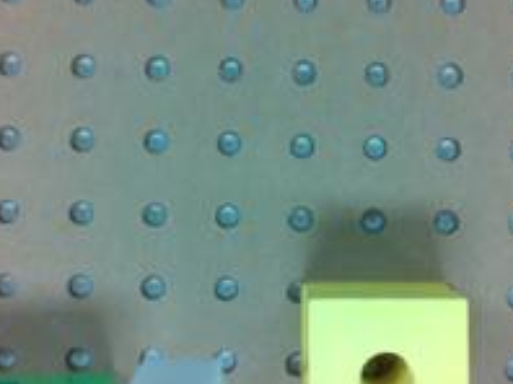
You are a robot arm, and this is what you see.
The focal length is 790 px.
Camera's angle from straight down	2 degrees
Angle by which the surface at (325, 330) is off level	1 degree
